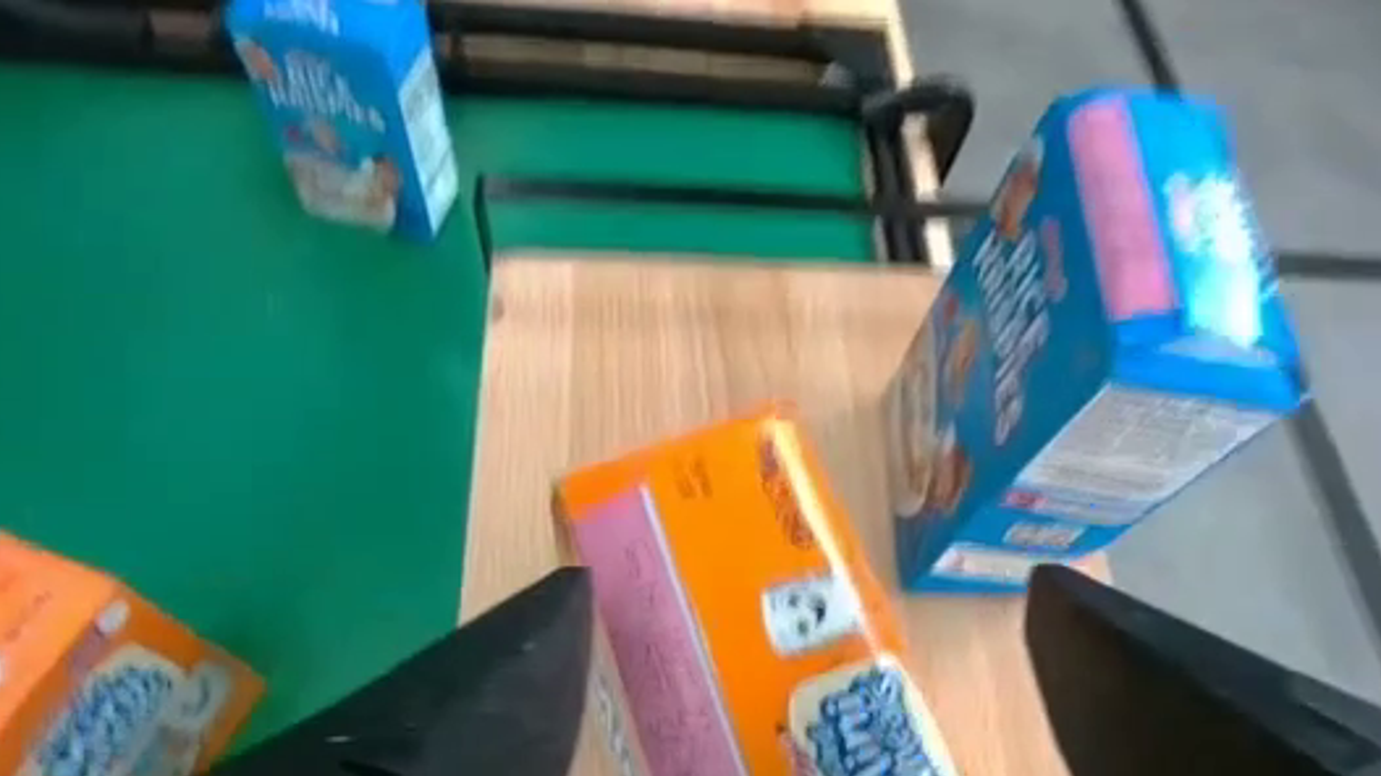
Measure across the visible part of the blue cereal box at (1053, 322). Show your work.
Actual size ≈ 8.6 cm
Edge pixels: (1004, 180), (1123, 527)
Size in the image = sqrt((1123 - 1004)^2 + (527 - 180)^2) = 367 px
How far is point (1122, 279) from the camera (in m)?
0.16
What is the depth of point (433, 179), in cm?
44.4
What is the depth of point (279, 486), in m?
0.39
